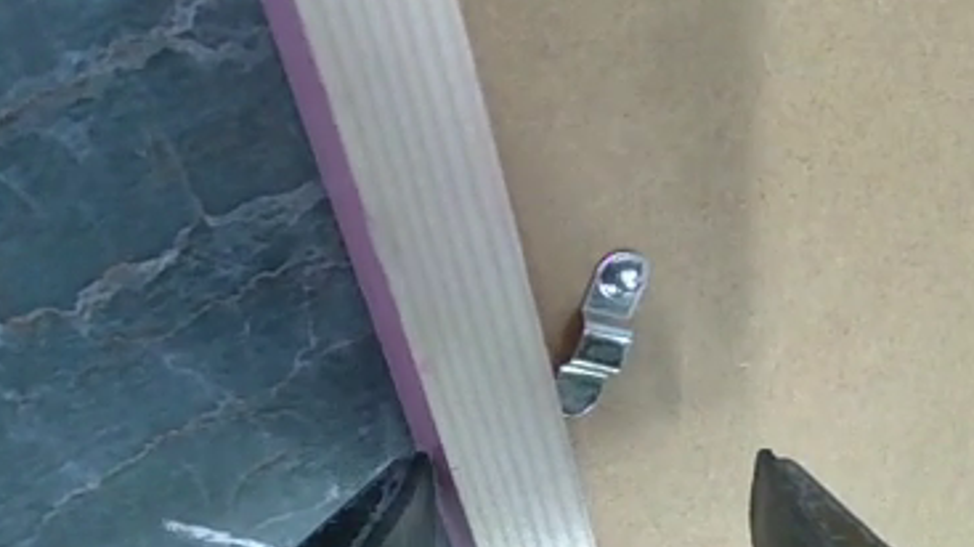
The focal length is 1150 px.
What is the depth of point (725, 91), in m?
0.149
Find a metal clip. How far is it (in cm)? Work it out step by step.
Position in the image: (603, 333)
Endpoints: (573, 415), (631, 252)
Apparent span = sqrt((631 - 573)**2 + (415 - 252)**2) = 173 px
Real span ~ 2.4 cm
Depth = focal length * real span / apparent span = 1150 * 2.4 / 173 = 16.0 cm
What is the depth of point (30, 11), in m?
0.113
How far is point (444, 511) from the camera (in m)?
0.160
